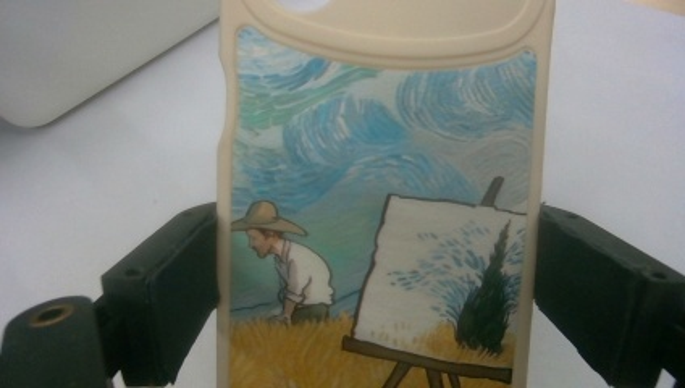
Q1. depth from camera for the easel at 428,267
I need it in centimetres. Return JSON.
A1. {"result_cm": 7.3}

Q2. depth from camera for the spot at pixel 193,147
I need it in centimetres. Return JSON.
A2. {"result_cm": 23.2}

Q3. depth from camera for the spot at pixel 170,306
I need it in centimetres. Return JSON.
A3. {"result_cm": 6.4}

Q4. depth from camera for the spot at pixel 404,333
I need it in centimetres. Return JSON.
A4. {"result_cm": 7.4}

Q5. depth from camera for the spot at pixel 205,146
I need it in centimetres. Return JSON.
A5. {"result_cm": 23.1}

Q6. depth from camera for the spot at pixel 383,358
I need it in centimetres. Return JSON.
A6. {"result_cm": 7.4}

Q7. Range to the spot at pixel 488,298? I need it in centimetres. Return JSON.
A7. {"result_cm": 7.4}

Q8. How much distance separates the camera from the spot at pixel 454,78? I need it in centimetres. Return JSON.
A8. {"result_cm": 7.1}

